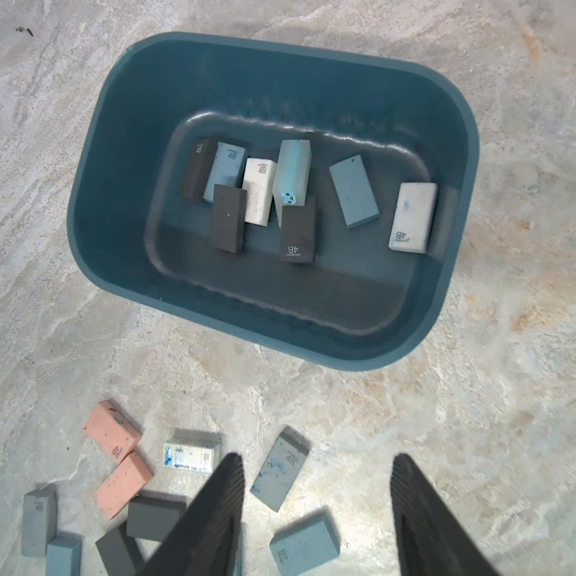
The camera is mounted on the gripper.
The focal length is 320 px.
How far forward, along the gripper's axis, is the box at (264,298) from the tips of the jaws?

16 centimetres

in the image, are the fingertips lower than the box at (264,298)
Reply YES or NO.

YES

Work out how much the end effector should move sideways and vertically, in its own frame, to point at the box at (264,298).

left by 4 centimetres, then down by 3 centimetres

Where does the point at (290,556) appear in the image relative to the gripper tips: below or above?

below

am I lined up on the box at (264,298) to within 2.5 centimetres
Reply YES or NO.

NO

